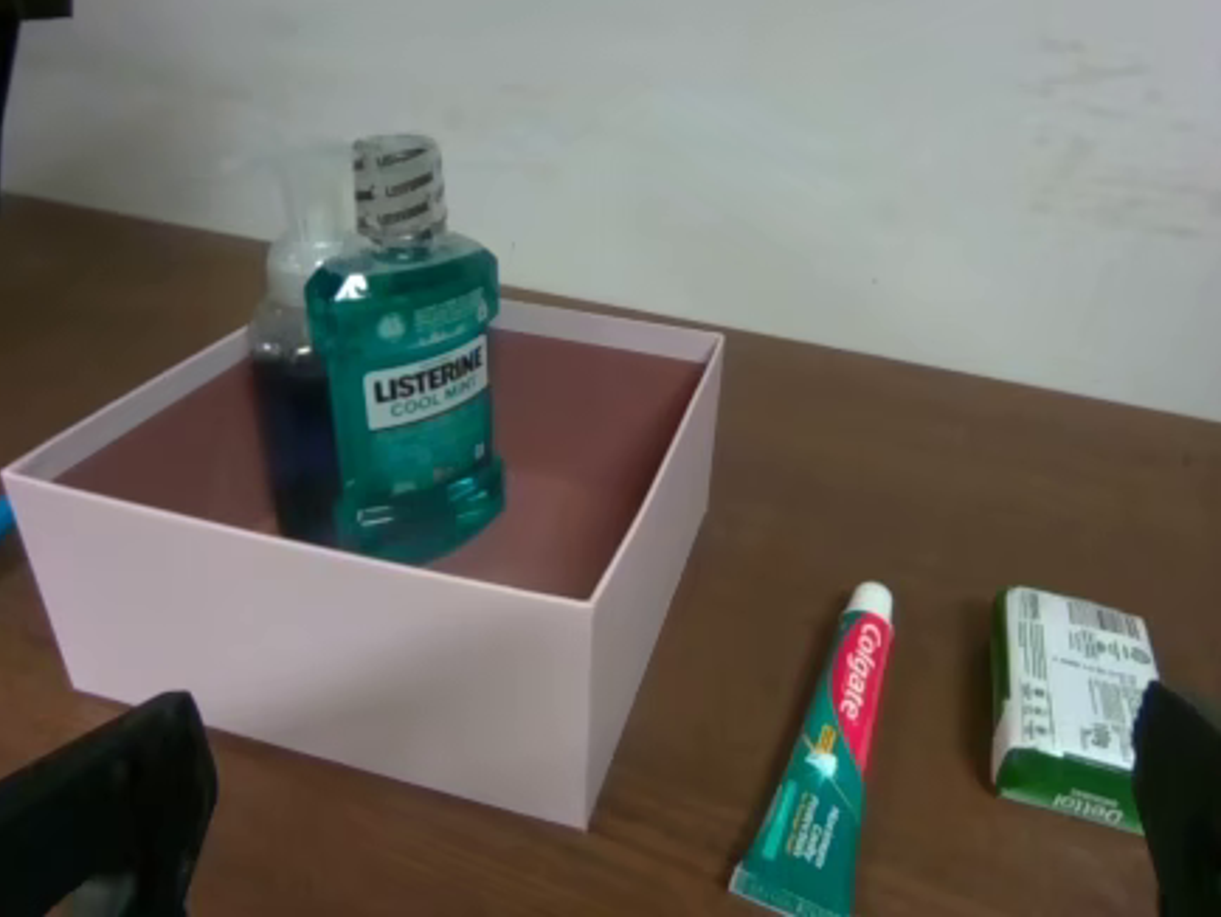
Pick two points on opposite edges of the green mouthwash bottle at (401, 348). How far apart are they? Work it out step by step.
Actual size ≈ 6.6 cm
Edge pixels: (317, 350), (488, 347)
Size in the image = √((488 − 317)² + (350 − 347)²) = 171 px
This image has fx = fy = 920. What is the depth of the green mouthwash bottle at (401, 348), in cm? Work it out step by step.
Depth = focal length × actual size / size in the image = 920 × 6.6 / 171 = 35.5 cm
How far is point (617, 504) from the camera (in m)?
0.43
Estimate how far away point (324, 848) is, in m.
0.27
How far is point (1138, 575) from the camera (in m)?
0.42
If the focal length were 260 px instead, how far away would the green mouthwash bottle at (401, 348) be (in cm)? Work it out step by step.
Depth = focal length × actual size / size in the image = 260 × 6.6 / 171 = 10.0 cm
